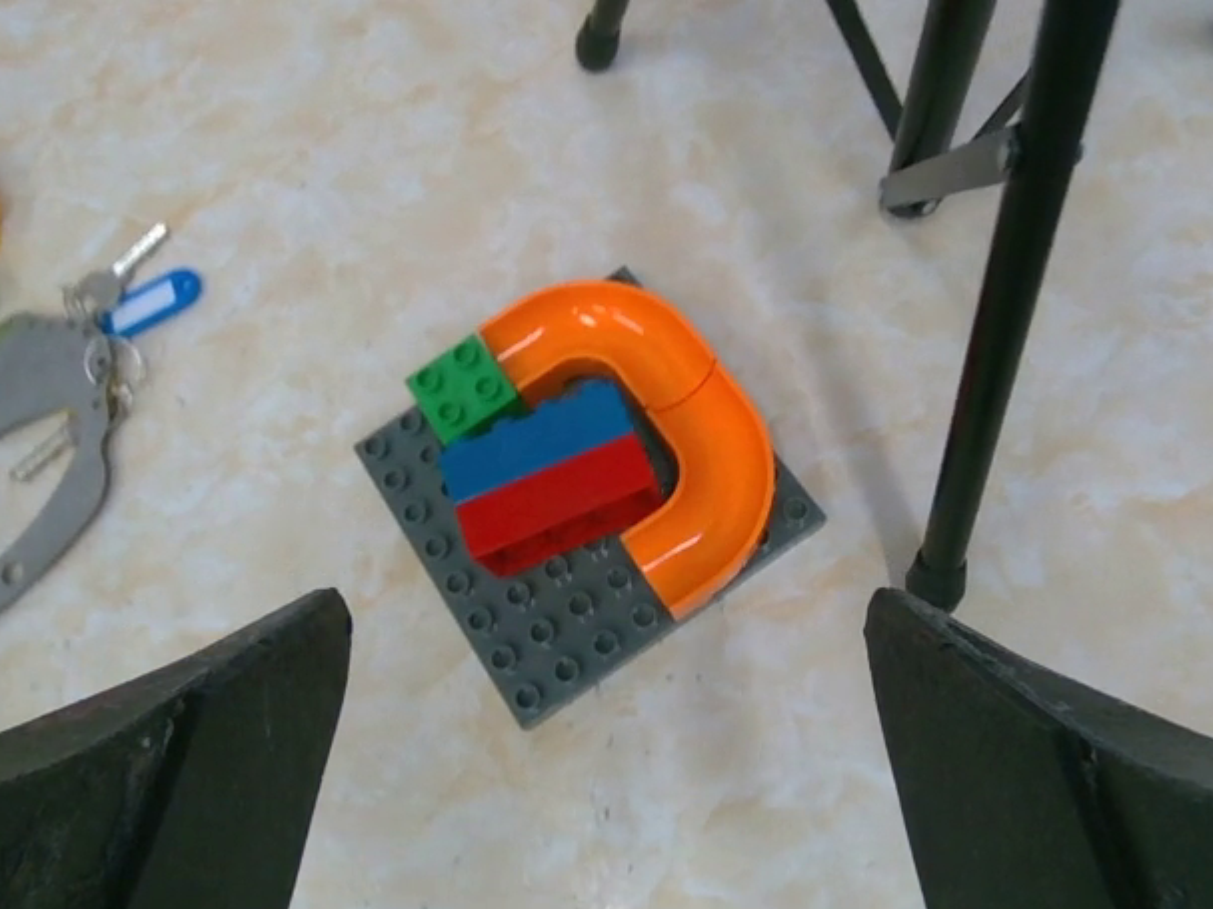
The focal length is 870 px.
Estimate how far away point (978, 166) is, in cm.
19.9
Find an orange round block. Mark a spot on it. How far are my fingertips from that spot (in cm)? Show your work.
Where the fingertips would meet: at (606, 605), depth ~ 14.9 cm
Orange round block: at (590, 328), depth ~ 31.3 cm
Forward = object depth - fingertip depth = 31.3 - 14.9 = 16.4 cm
Right of the fingertips ~ -1.0 cm
Down from the fingertips ~ -7.7 cm
Total distance = sqrt(forward**2 + right**2 + down**2) = sqrt(16.4**2 + (-1.0)**2 + (-7.7)**2) = 18.1 cm
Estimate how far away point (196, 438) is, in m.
0.352
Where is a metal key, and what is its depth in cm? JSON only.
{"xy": [96, 290], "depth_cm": 38.0}
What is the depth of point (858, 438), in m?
0.316
